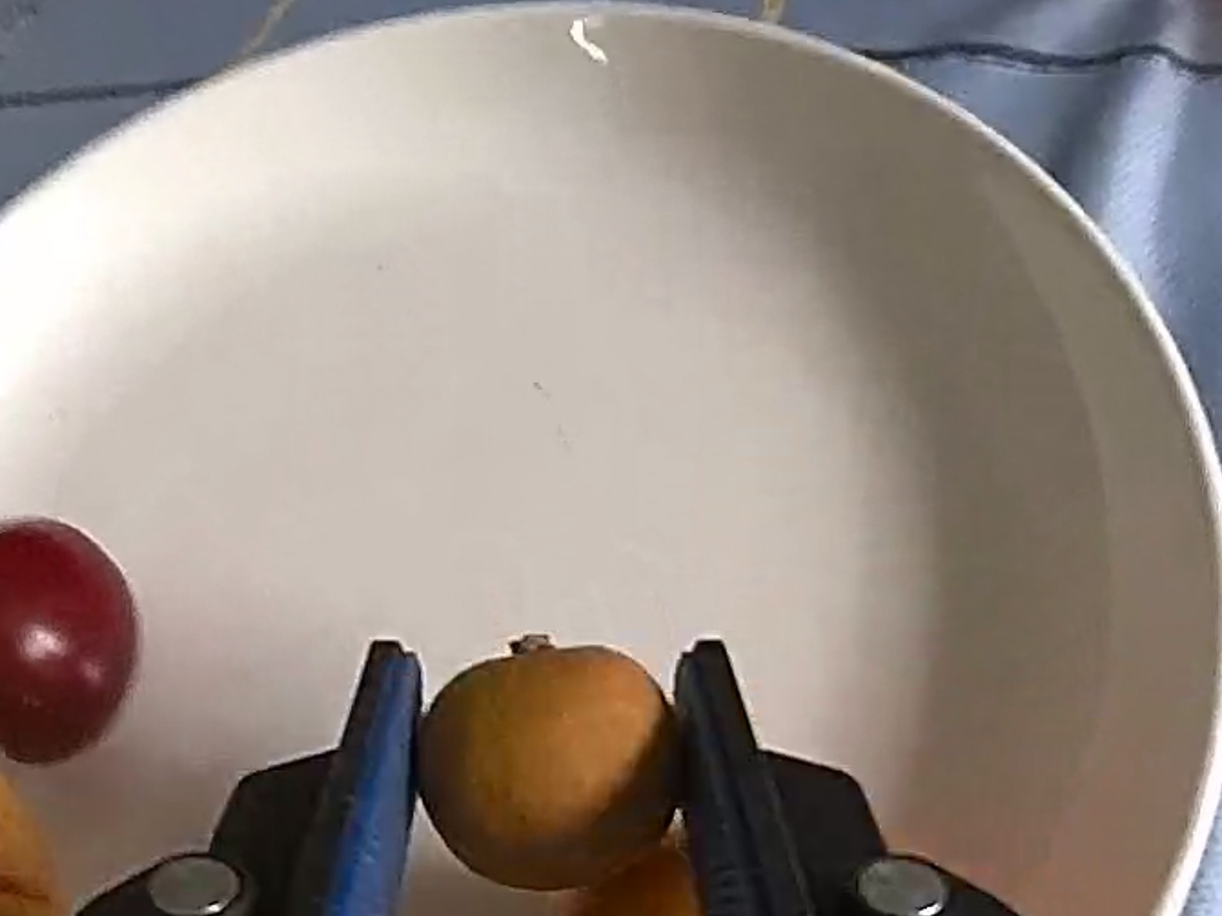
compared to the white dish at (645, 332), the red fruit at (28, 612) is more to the left in this shot.
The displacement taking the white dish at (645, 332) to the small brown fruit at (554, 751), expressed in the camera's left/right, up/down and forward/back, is 19mm to the left, 49mm down and 107mm back.
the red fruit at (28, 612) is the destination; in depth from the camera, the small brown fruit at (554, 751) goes farther
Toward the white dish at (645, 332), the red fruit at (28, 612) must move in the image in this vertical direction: up.
